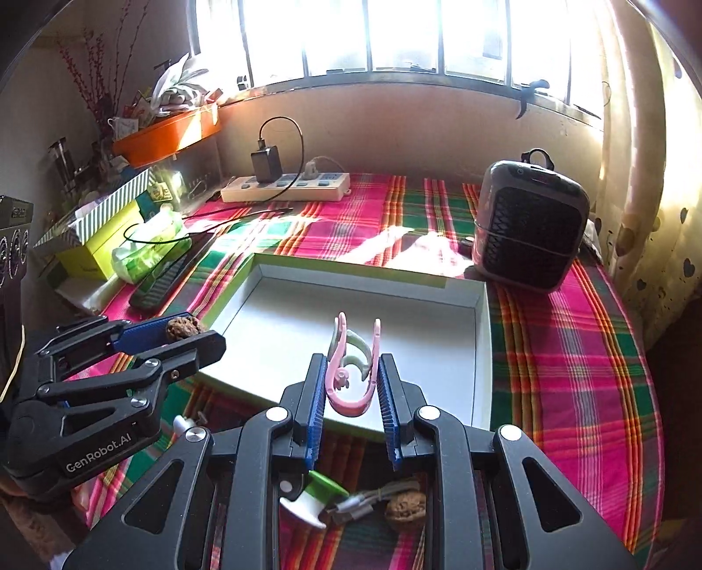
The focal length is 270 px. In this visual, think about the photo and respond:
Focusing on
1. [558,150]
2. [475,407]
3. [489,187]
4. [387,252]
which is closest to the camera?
[475,407]

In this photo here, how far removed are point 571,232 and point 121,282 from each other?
2.023 ft

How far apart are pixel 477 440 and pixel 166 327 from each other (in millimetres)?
164

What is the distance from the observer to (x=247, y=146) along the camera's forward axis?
55.5 cm

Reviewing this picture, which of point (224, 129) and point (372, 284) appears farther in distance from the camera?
point (224, 129)

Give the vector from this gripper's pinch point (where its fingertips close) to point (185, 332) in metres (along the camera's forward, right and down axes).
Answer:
(0.001, -0.092, -0.015)

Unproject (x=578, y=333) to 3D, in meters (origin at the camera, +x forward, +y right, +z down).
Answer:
(0.211, 0.247, 0.042)

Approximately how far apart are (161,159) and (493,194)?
579mm

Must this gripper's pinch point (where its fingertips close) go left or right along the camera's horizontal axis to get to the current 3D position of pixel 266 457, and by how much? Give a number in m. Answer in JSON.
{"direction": "left", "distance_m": 0.022}

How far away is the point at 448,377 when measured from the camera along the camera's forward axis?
201 millimetres

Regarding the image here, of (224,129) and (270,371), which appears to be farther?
(224,129)

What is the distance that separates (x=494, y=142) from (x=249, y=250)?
49.3 cm

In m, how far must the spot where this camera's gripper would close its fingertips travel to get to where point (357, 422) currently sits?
0.080

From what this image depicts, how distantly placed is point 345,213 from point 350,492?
0.361m

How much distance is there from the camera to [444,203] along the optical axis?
41.4 cm

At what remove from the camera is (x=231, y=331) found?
0.251 m

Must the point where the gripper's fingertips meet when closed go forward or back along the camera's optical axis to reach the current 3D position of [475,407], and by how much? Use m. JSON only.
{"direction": "forward", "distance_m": 0.047}

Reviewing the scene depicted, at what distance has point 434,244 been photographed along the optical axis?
0.326 meters

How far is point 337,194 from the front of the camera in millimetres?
423

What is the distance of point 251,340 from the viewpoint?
242 millimetres

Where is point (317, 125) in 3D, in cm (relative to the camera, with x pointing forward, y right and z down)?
(49.6, -6.8, -36.3)

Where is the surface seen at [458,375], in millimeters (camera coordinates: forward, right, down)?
(201, 89, 67)

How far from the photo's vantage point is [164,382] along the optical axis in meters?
0.096

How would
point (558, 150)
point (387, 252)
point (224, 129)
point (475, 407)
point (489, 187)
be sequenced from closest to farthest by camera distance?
point (475, 407) → point (489, 187) → point (387, 252) → point (558, 150) → point (224, 129)

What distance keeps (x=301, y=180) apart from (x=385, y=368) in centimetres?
43.4

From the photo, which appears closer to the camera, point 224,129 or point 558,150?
point 558,150

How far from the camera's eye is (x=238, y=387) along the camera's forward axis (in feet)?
0.559
